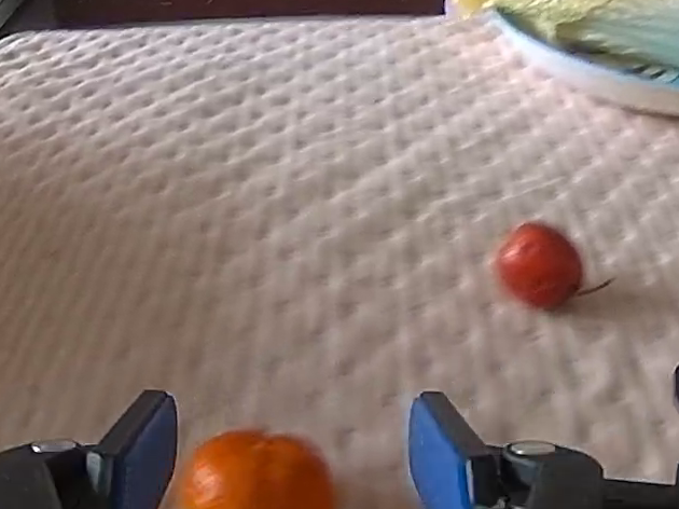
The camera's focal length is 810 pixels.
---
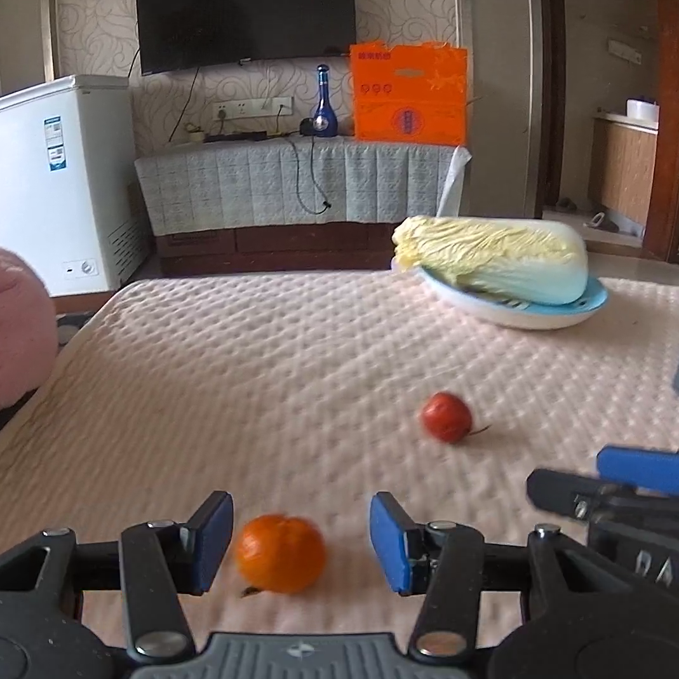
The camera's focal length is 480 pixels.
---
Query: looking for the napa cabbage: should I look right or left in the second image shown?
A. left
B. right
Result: B
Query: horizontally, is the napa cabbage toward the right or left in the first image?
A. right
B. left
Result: A
